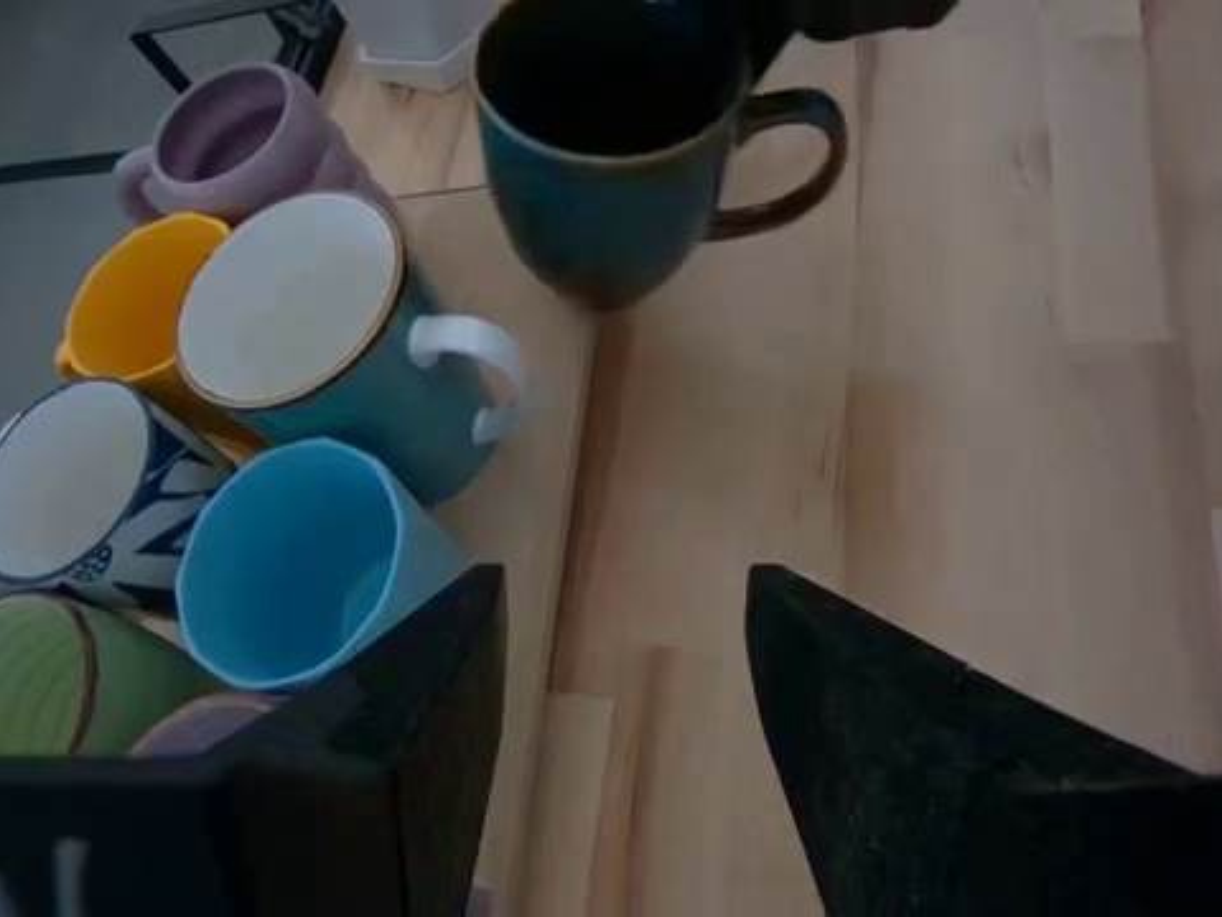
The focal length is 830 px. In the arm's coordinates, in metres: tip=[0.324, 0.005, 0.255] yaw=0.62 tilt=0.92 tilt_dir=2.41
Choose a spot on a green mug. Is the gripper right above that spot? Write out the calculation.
Green mug: at (3, 673)
Where the gripper would land: (780, 838)
Offset right in the picture ≈ -0.242 m
Offset up in the picture ≈ 0.044 m
Picture right, in the arm's axes = (cos(yaw), sin(yaw)) = (cos(0.62), sin(0.62)) = (0.814, 0.581)
Picture up, in the arm's axes = (-sin(yaw), cos(yaw)) = (-0.581, 0.814)
Move = offset right · picture right + offset up · picture up = -0.242 · (0.814, 0.581) + 0.044 · (-0.581, 0.814) = (-0.223, -0.105) m
New position = tip + move = (0.324, 0.005) + (-0.223, -0.105) = (0.101, -0.100) m
Distance to move = √((-0.223)² + (-0.105)²) = 0.246 m
Lined up (within 0.02 m)? 0.246 ≥ 0.02, so no
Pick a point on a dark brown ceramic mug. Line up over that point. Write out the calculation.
Dark brown ceramic mug: at (612, 138)
Where the gripper would land: (780, 838)
Offset right in the picture ≈ -0.024 m
Offset up in the picture ≈ 0.253 m
Picture right, in the arm's axes = (cos(yaw), sin(yaw)) = (cos(0.62), sin(0.62)) = (0.814, 0.581)
Picture up, in the arm's axes = (-sin(yaw), cos(yaw)) = (-0.581, 0.814)
Move = offset right · picture right + offset up · picture up = -0.024 · (0.814, 0.581) + 0.253 · (-0.581, 0.814) = (-0.167, 0.192) m
New position = tip + move = (0.324, 0.005) + (-0.167, 0.192) = (0.157, 0.197) m
Distance to move = √((-0.167)² + 0.192²) = 0.254 m
Lined up before the move (within 0.02 m)? 0.254 ≥ 0.02, so no
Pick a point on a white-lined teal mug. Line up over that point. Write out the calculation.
White-lined teal mug: at (319, 317)
Where the gripper would land: (780, 838)
Offset right in the picture ≈ -0.126 m
Offset up in the picture ≈ 0.155 m
Picture right, in the arm's axes = (cos(yaw), sin(yaw)) = (cos(0.62), sin(0.62)) = (0.814, 0.581)
Picture up, in the arm's axes = (-sin(yaw), cos(yaw)) = (-0.581, 0.814)
Move = offset right · picture right + offset up · picture up = -0.126 · (0.814, 0.581) + 0.155 · (-0.581, 0.814) = (-0.193, 0.053) m
New position = tip + move = (0.324, 0.005) + (-0.193, 0.053) = (0.131, 0.058) m
Distance to move = √((-0.193)² + 0.053²) = 0.200 m
Lined up before the move (within 0.02 m)? 0.200 ≥ 0.02, so no
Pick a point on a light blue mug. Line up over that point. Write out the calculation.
Light blue mug: at (294, 574)
Where the gripper would land: (780, 838)
Offset right in the picture ≈ -0.164 m
Offset up in the picture ≈ 0.089 m
Picture right, in the arm's axes = (cos(yaw), sin(yaw)) = (cos(0.62), sin(0.62)) = (0.814, 0.581)
Picture up, in the arm's axes = (-sin(yaw), cos(yaw)) = (-0.581, 0.814)
Move = offset right · picture right + offset up · picture up = -0.164 · (0.814, 0.581) + 0.089 · (-0.581, 0.814) = (-0.185, -0.023) m
New position = tip + move = (0.324, 0.005) + (-0.185, -0.023) = (0.139, -0.018) m
Distance to move = √((-0.185)² + (-0.023)²) = 0.186 m
Lined up before the move (within 0.02 m)? 0.186 ≥ 0.02, so no
